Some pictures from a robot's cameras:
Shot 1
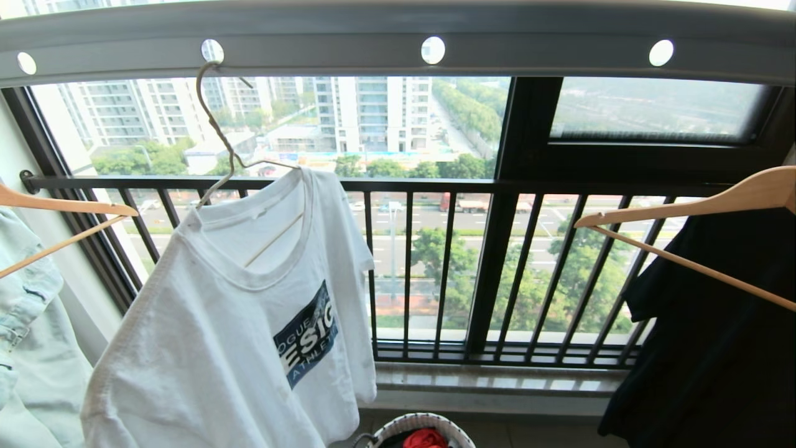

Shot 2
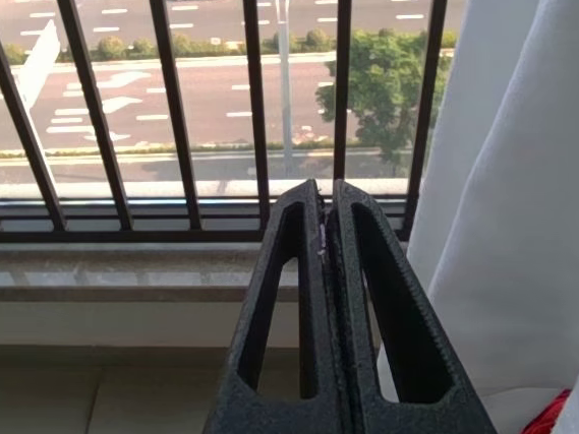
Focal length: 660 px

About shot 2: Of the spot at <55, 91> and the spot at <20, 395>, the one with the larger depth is the spot at <20, 395>.
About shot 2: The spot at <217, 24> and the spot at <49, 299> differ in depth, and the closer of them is the spot at <217, 24>.
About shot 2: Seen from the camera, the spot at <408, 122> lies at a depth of 0.930 m.
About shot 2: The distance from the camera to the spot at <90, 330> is 1.040 m.
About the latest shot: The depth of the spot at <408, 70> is 0.875 m.
